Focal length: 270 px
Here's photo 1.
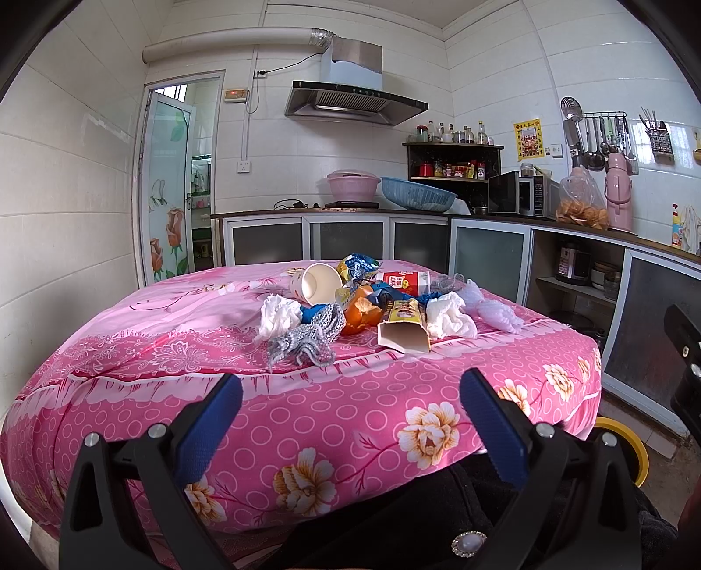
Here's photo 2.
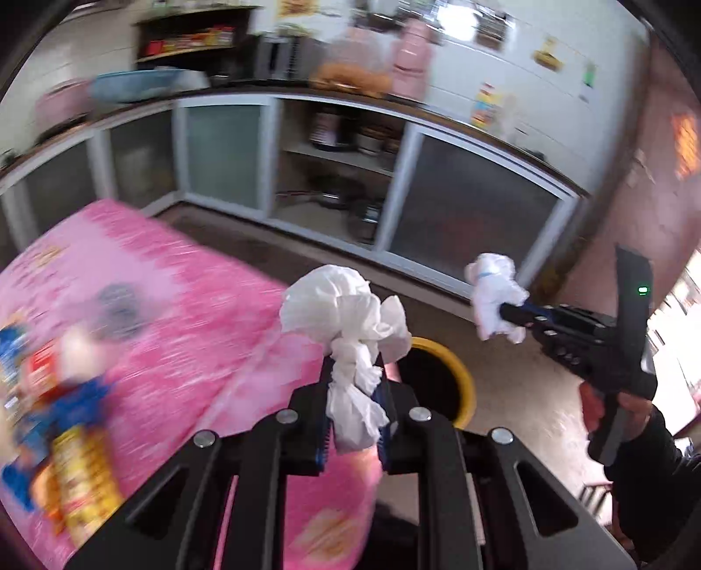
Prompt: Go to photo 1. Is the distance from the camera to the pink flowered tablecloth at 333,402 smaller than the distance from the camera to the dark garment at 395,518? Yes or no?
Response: no

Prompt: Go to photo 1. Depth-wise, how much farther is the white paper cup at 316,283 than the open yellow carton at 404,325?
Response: about 13.7 cm

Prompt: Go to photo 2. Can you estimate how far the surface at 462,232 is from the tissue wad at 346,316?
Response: about 93.0 cm

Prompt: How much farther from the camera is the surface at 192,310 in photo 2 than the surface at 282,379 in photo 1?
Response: 3.8 cm

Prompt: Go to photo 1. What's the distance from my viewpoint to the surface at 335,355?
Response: about 27.2 cm

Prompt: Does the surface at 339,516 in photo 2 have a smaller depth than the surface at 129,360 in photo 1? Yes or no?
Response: yes

